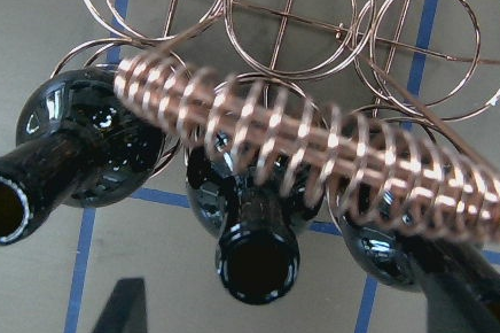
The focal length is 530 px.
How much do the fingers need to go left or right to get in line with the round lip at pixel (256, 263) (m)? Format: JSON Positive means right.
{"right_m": -0.008}

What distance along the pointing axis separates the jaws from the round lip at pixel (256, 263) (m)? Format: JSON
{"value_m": 0.012}

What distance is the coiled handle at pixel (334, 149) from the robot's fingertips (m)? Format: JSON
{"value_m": 0.079}

